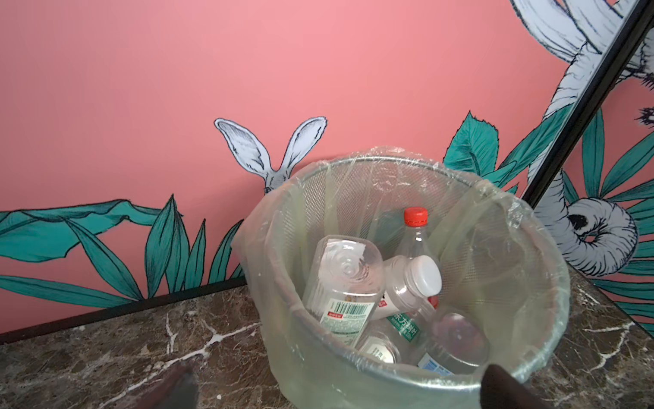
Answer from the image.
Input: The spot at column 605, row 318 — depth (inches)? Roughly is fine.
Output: Approx. 21 in.
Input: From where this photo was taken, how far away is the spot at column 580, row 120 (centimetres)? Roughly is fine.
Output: Approx. 63 cm.
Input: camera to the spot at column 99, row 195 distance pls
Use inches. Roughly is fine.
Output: Approx. 16 in.
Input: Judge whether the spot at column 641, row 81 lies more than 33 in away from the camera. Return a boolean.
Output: False
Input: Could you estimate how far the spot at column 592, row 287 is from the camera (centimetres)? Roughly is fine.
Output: Approx. 59 cm.
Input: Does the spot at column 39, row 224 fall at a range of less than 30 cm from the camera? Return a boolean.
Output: False
